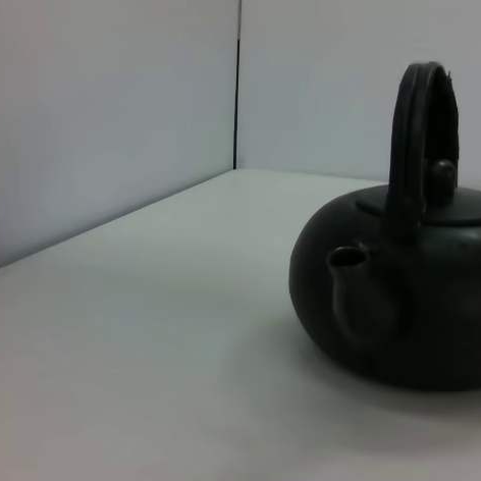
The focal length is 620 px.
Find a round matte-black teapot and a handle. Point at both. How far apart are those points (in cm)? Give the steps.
Round matte-black teapot: at (393, 260), depth ≈ 28.5 cm
Handle: at (425, 122), depth ≈ 28.1 cm
Gap in the image plane ≈ 6.3 cm
Depth gap = 28.5 − 28.1 = 0.4 cm
Straight-line distance = √(gap in the image plane² + depth gap²) = √(6.3² + 0.4²) = 6.3 cm
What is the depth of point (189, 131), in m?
0.703
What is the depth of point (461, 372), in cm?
29.2
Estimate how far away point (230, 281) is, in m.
0.457
